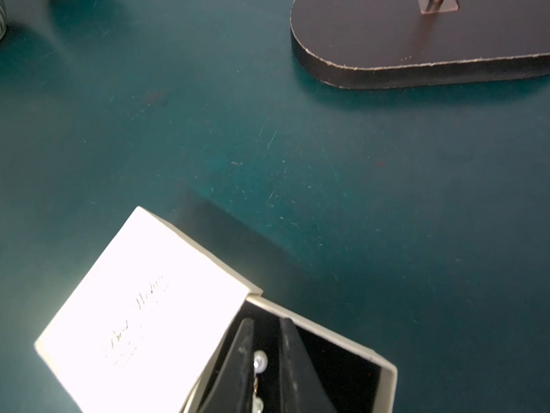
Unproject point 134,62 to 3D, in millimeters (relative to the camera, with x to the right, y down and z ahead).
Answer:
(-144, -137, 225)

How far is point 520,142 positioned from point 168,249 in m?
0.23

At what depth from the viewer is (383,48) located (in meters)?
0.18

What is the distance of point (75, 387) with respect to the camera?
101 millimetres

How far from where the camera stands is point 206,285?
0.370 feet

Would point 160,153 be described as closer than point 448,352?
No

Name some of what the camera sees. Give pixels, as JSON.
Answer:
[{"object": "pearl earring", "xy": [260, 359]}]

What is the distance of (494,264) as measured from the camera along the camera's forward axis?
0.14m

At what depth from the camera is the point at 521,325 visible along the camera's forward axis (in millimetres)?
130

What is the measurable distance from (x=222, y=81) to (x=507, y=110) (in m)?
0.22

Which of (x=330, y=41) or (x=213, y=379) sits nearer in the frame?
(x=213, y=379)

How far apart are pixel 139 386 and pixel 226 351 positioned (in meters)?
0.04

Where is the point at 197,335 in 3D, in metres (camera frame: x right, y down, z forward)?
(-0.036, 0.055, 0.105)

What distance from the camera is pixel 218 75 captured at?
0.21 metres

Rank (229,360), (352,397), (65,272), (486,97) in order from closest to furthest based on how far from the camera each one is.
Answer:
(229,360) → (352,397) → (65,272) → (486,97)

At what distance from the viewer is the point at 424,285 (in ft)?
0.46

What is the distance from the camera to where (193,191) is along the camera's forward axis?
0.17 metres

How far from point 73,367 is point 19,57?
34.1 centimetres
